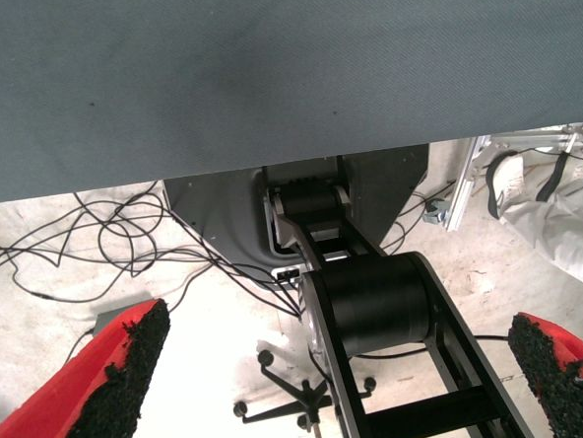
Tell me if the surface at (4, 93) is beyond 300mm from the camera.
No.
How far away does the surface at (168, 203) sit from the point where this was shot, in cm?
Its depth is about 85.9cm.
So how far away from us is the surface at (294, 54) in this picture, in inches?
I'd say 6.7in.
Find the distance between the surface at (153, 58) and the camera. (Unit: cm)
16.1cm from the camera.
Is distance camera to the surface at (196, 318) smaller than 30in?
No.
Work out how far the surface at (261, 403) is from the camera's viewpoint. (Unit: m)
I'd say 1.865m.
